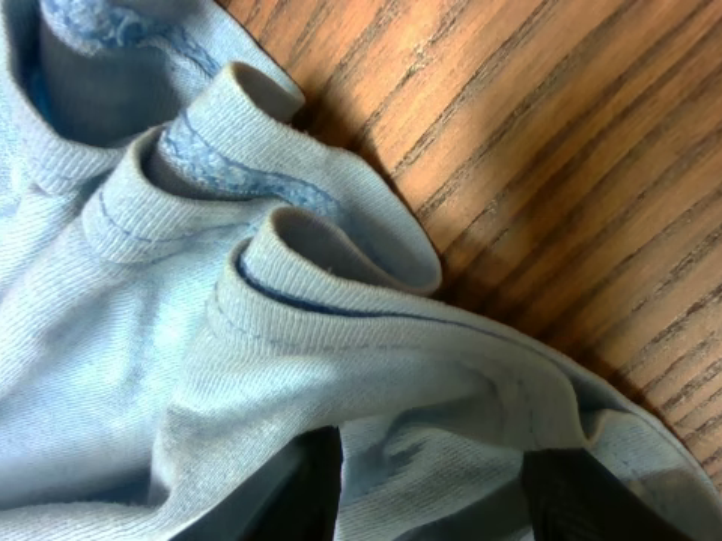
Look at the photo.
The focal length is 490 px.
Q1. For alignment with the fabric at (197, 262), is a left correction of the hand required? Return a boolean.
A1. True

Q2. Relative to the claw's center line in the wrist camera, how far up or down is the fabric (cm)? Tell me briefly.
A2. Just 3.5 cm up.

